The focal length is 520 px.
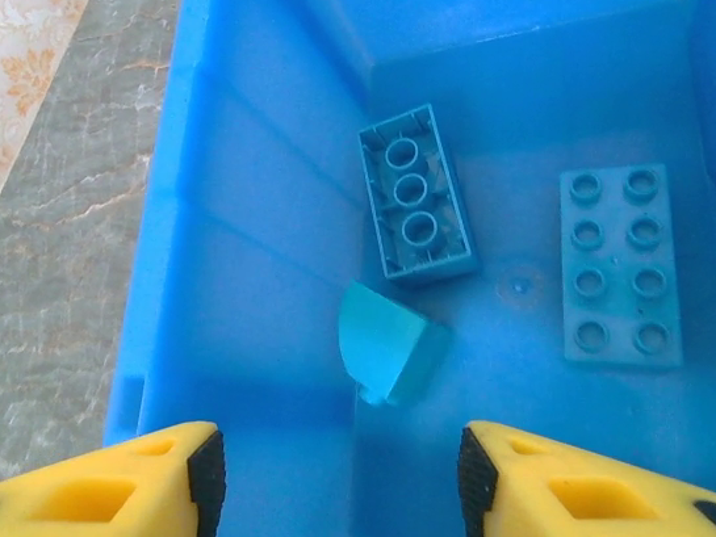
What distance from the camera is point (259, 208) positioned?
14.9cm

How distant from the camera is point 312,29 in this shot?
0.605ft

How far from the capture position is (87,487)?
70 mm

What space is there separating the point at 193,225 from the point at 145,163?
0.19 meters

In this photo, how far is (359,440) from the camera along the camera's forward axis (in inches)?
7.79

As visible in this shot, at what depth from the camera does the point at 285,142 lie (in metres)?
0.16

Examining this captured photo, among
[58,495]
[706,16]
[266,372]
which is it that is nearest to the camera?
[58,495]

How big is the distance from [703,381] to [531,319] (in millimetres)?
54

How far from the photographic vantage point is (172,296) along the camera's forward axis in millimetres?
115

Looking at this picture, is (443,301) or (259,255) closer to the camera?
(259,255)

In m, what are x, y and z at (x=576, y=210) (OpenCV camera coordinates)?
(0.071, -0.019, 0.170)

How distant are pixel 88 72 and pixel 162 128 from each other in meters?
0.27

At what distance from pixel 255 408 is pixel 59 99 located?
12.10 inches

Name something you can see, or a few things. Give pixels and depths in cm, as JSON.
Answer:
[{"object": "upturned brick", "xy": [414, 197], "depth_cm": 19.9}, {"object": "studded brick", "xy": [620, 268], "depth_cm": 16.0}]

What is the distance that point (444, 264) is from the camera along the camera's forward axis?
0.18 metres

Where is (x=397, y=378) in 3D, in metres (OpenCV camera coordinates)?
(0.013, 0.036, 0.168)

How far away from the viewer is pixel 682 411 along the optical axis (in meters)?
0.16

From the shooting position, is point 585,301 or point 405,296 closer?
point 585,301
